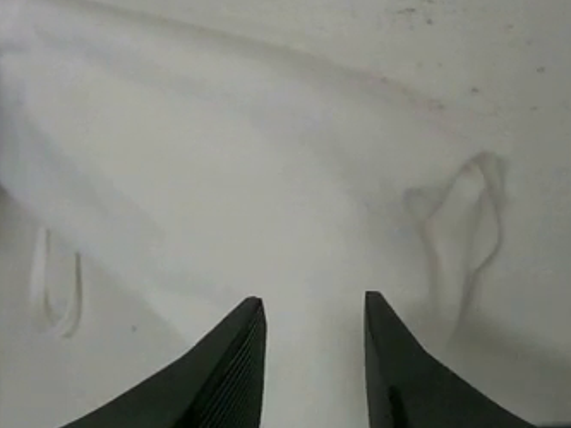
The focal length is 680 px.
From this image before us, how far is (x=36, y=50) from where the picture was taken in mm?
377

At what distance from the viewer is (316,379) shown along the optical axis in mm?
219

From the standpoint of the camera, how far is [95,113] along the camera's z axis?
0.329 metres

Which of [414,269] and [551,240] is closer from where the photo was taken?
[551,240]

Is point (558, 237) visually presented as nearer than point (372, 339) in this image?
No

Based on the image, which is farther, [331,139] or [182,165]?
[182,165]

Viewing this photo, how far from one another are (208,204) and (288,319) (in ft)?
0.194

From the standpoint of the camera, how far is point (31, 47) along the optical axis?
1.257ft

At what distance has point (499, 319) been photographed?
168 mm

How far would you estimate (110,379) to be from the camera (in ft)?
1.068

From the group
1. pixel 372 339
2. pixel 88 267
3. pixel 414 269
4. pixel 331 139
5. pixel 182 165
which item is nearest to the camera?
pixel 372 339

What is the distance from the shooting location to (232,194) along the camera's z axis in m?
0.249

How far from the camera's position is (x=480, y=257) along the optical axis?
0.172m

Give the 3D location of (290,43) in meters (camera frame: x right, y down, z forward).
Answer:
(0.002, -0.056, 0.224)

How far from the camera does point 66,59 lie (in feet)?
1.154

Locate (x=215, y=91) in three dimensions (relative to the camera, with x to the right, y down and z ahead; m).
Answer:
(-0.026, -0.046, 0.256)

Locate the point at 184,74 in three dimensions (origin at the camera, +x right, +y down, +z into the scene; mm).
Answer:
(-40, -55, 271)

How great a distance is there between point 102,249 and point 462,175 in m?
0.203

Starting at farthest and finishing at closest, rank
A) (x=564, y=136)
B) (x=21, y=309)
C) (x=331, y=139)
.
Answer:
(x=21, y=309)
(x=331, y=139)
(x=564, y=136)

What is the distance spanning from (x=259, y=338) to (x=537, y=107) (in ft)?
0.284

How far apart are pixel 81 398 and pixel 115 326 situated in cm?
5.8

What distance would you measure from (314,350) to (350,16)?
106mm

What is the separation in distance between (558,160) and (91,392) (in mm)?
266
